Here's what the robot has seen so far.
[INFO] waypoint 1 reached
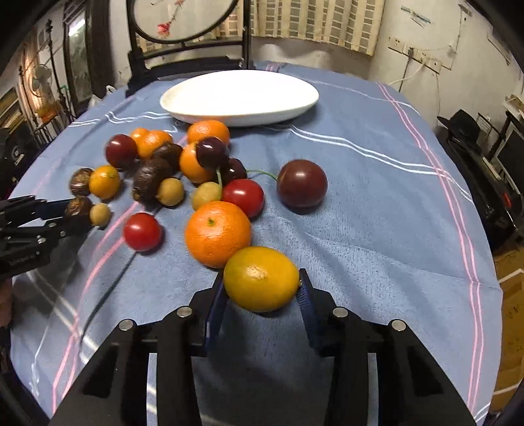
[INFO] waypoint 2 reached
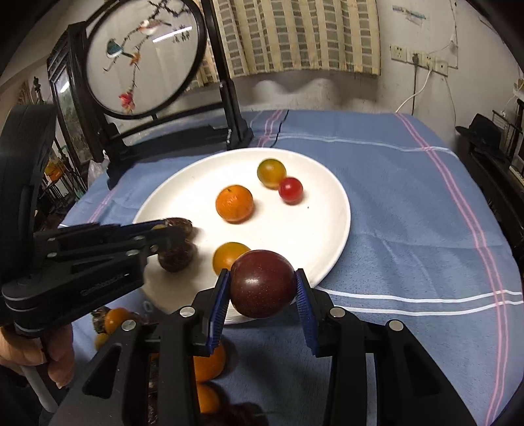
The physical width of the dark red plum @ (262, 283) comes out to 35 mm.
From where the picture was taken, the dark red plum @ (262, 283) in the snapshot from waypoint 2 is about 96 mm away.
